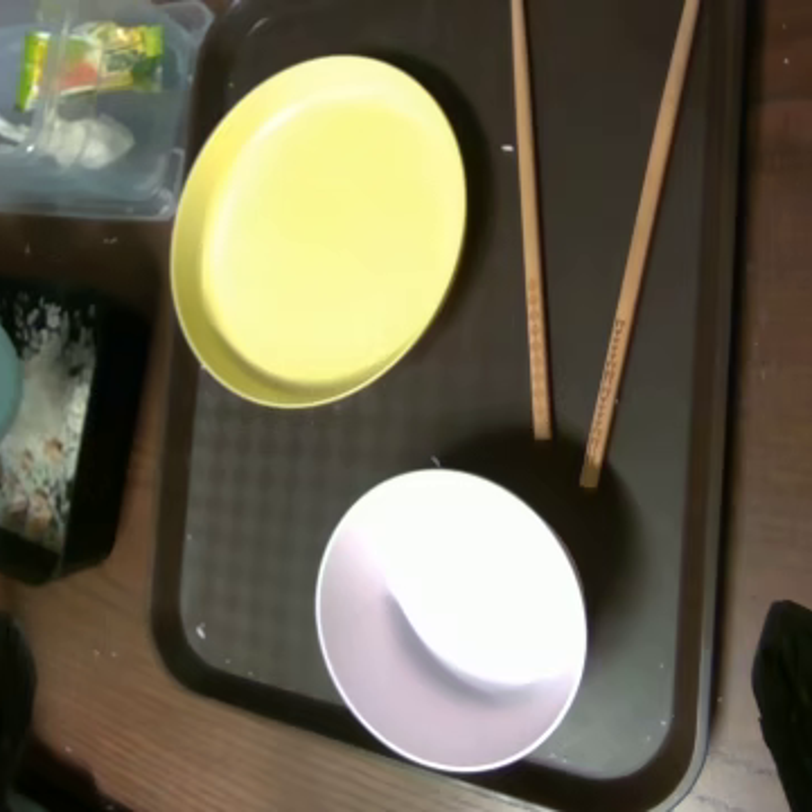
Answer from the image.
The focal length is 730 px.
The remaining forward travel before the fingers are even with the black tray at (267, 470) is 27.8 cm.
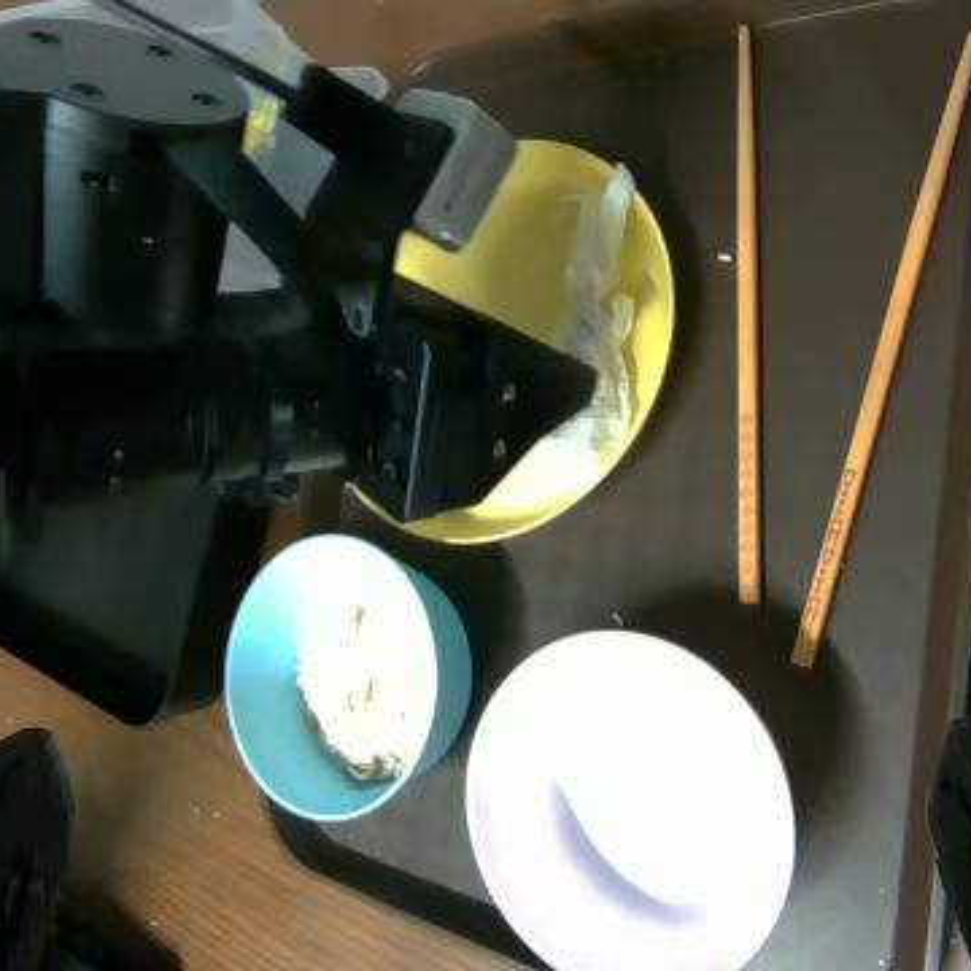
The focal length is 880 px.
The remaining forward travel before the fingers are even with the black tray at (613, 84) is 36.3 cm.
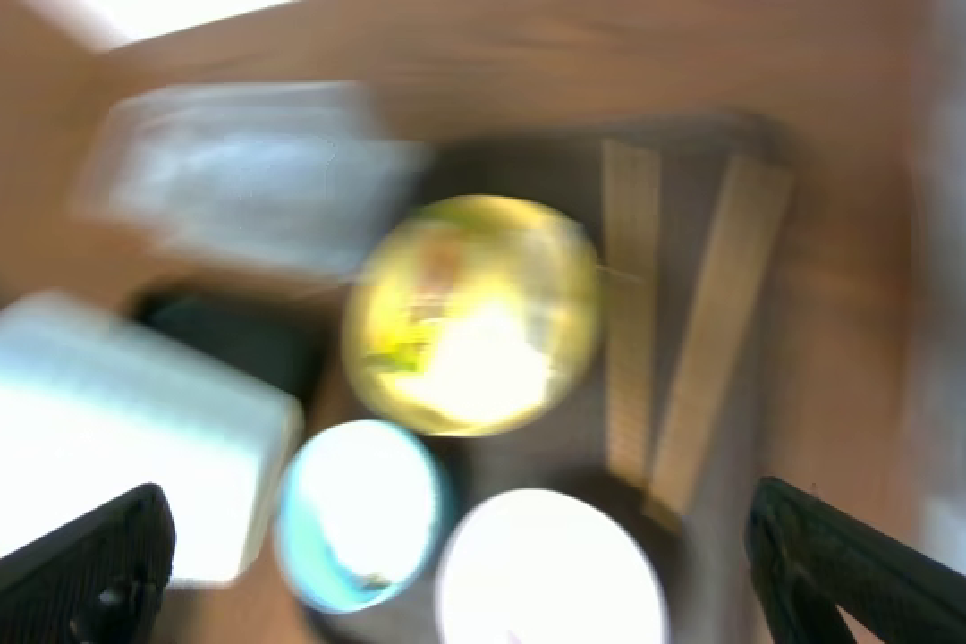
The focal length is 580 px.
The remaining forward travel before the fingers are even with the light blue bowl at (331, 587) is 21.3 cm.
